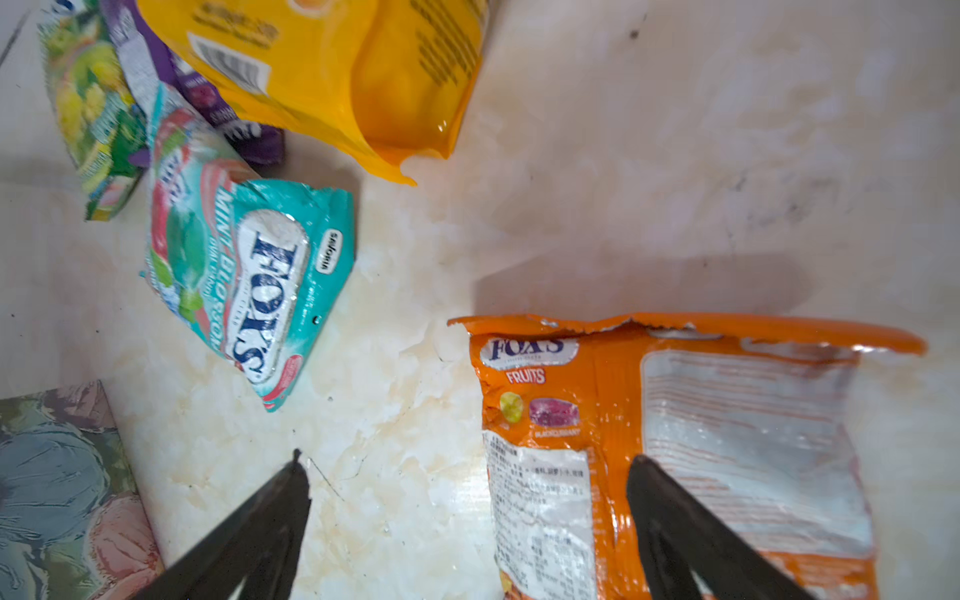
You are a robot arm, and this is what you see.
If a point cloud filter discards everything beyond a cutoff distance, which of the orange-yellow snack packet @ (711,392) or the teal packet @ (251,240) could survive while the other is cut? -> The orange-yellow snack packet
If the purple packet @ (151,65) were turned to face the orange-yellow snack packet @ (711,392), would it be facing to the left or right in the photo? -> Right
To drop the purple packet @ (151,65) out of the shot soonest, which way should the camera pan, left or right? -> Right
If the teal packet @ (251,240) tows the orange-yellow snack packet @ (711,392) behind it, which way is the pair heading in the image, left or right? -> Left
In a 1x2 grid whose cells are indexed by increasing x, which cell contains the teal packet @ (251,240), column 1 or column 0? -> Column 0
